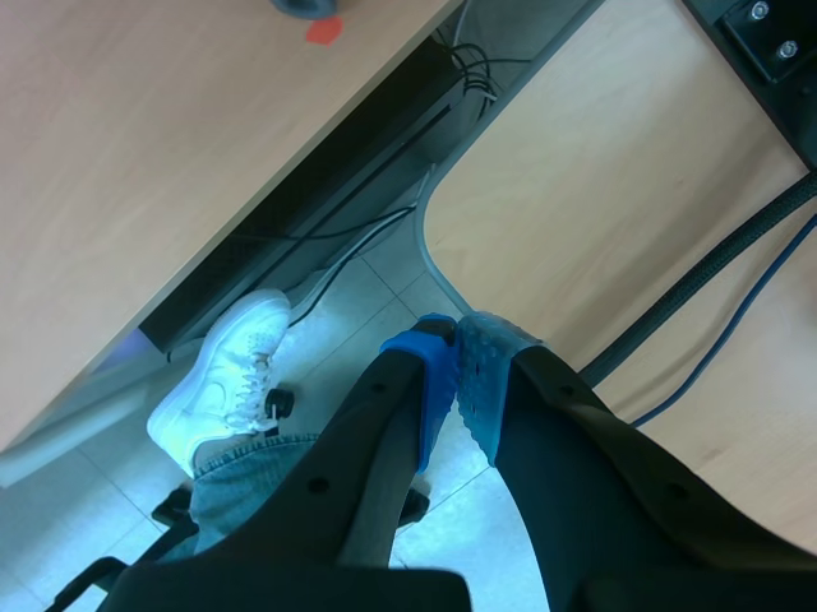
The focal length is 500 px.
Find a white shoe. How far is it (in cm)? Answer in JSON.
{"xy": [217, 402], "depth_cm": 64.3}
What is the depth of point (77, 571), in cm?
143.5
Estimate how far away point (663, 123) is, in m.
0.34
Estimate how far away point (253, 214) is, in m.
0.54
